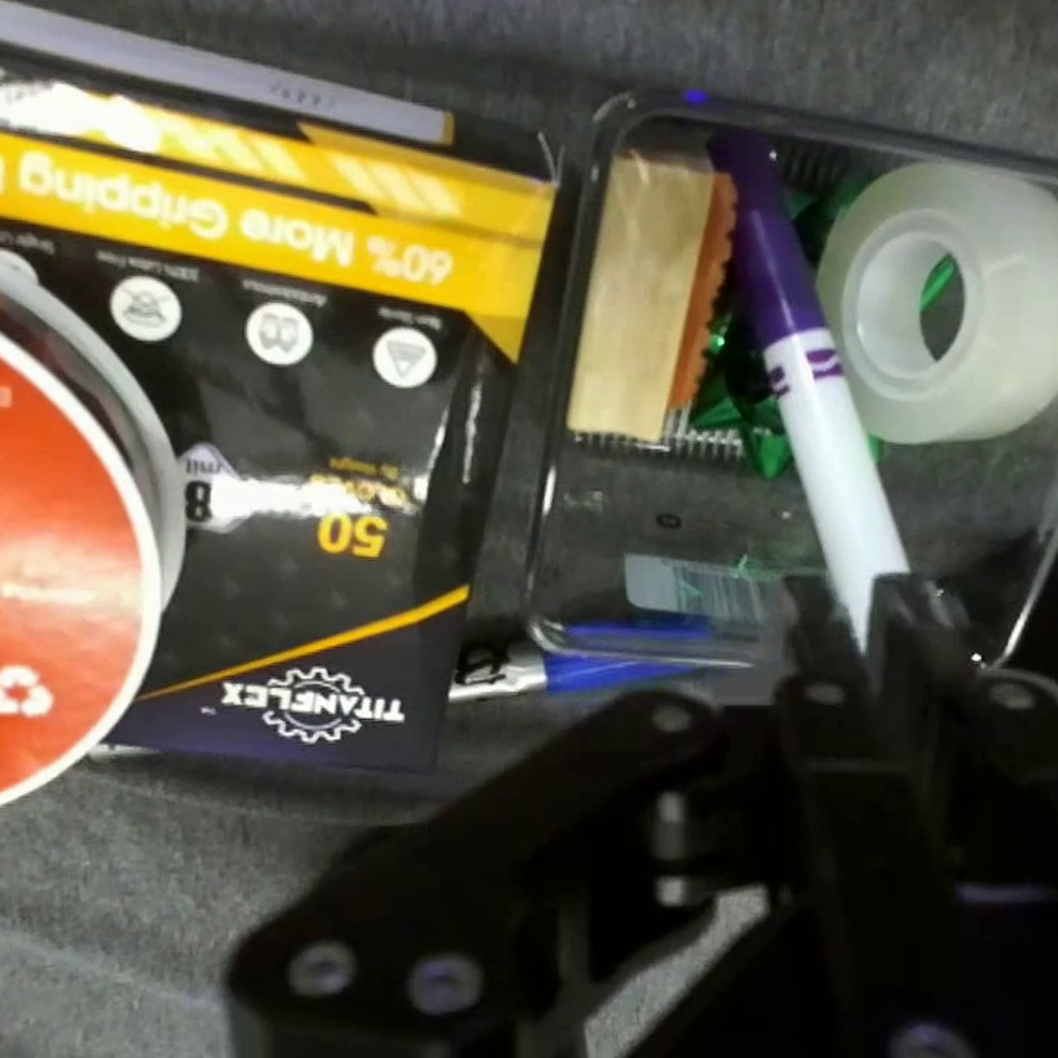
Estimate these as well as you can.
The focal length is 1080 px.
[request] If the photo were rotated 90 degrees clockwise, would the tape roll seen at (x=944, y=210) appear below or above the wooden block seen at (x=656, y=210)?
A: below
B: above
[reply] A
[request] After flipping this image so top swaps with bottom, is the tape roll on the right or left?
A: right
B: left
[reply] A
